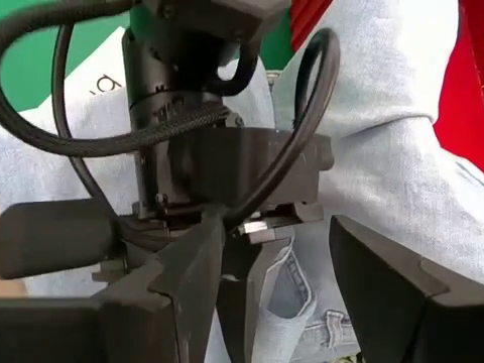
Query: What direction, left or right, puts the gripper in line with the blue shirt at <404, 182>?
a) right
b) left
Result: a
Query: tcp to the blue shirt at <404, 182> along the approach axis, how far
a) 26.4 cm
b) 13.5 cm
Result: b
